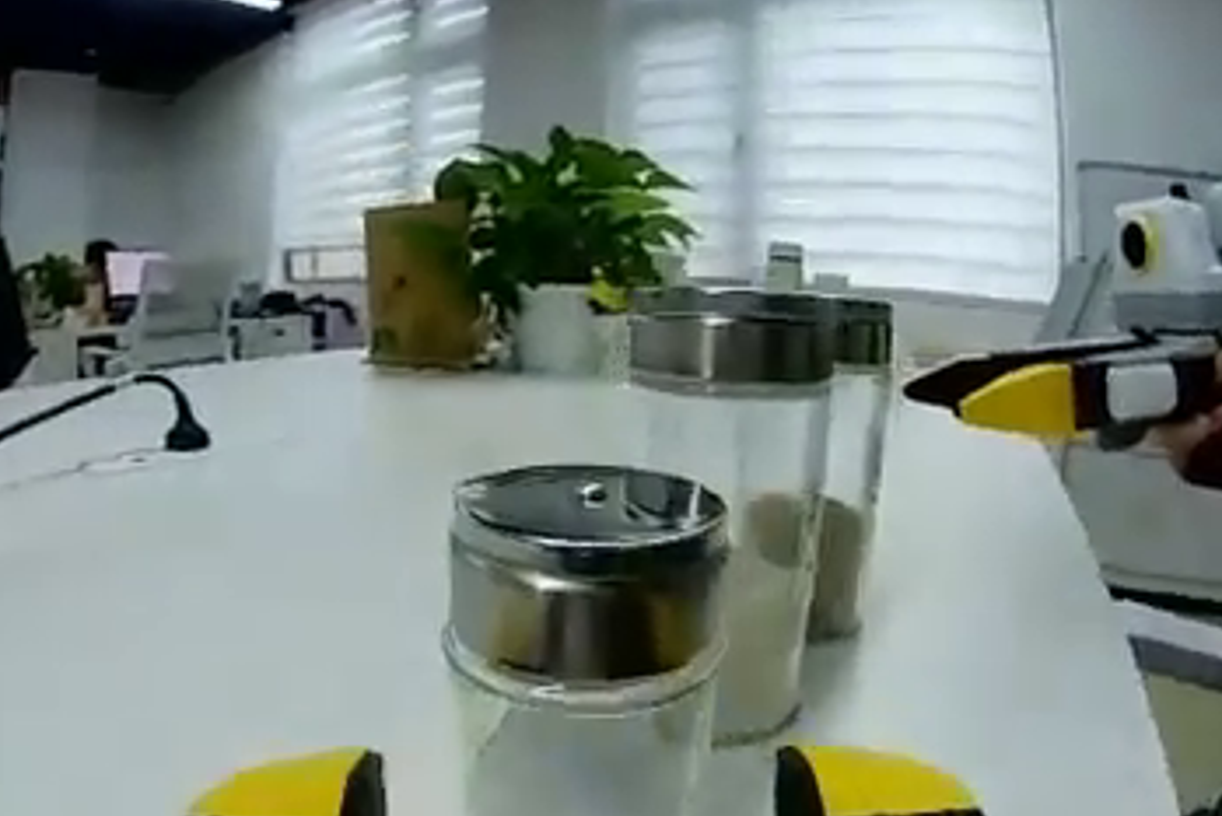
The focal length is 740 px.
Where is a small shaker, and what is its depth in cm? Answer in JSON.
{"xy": [582, 569], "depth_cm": 9.6}
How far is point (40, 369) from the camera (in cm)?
218.8
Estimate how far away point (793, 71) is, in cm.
234.1
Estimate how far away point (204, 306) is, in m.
2.50
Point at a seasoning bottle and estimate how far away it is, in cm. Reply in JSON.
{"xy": [730, 369], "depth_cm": 17.4}
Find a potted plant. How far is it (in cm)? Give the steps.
Position in the image: (575, 218)
Opposite edges: (488, 314), (607, 145)
Size in the image = sqrt((607 - 488)^2 + (314 - 145)^2) = 207 px
Physical size: about 30.1 cm
Depth = focal length * physical size / size in the image = 740 * 30.1 / 207 = 107.6 cm
